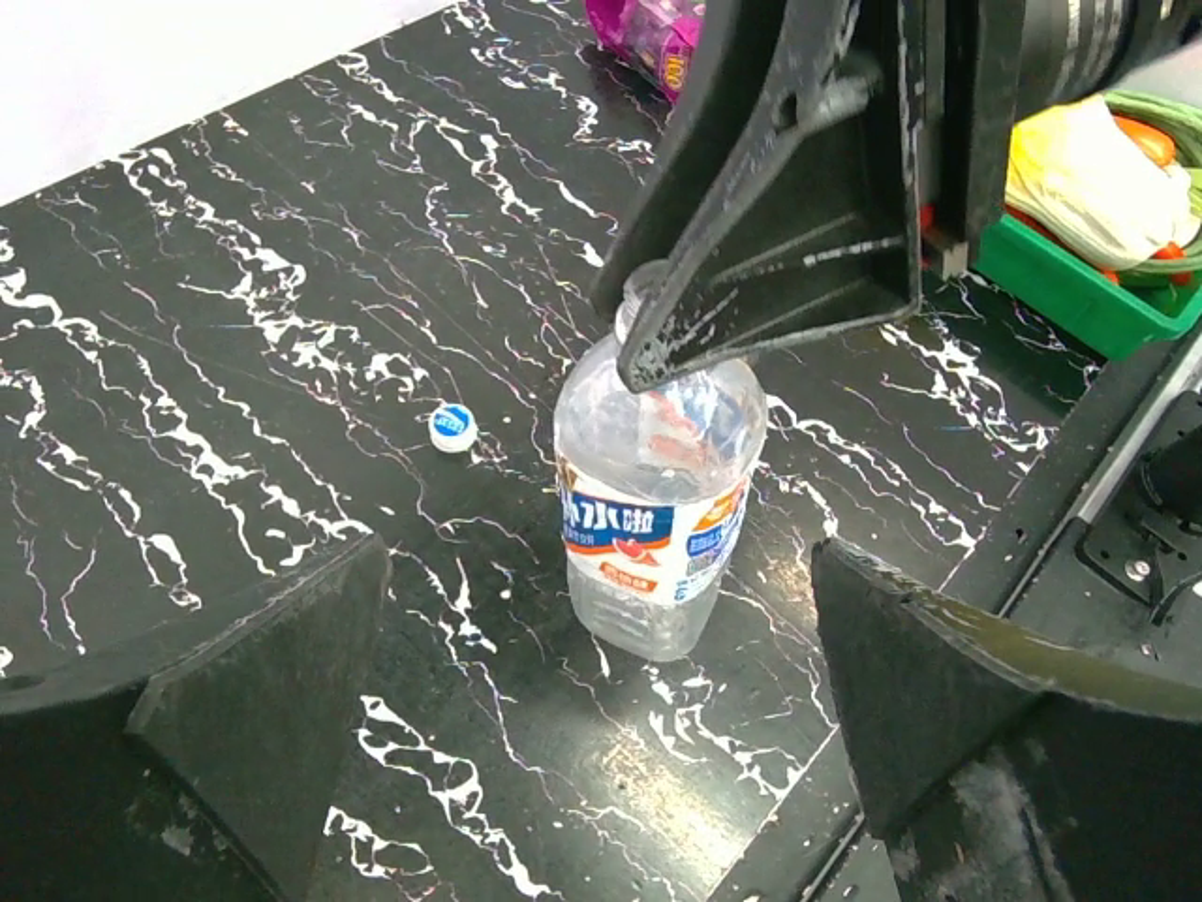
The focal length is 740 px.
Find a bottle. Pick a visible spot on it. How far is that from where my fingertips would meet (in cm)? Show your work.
Where the fingertips would meet: at (594, 553), depth ~ 14.9 cm
Bottle: at (652, 465), depth ~ 23.3 cm
Ahead = object depth - fingertip depth = 23.3 - 14.9 = 8.4 cm
Right of the fingertips ~ 1.7 cm
Down from the fingertips ~ -1.7 cm
Distance = sqrt(ahead**2 + right**2 + down**2) = sqrt(8.4**2 + 1.7**2 + (-1.7)**2) = 8.7 cm
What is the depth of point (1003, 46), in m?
0.149
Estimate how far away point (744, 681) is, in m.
0.441
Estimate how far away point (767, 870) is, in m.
0.394
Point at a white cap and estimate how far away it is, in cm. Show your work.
Location: (453, 423)
Edges: (429, 428), (476, 428)
Size in pixels = 476 - 429 = 47 px
True size ~ 3.1 cm
Depth = focal length * true size / size in pixels = 740 * 3.1 / 47 = 48.8 cm
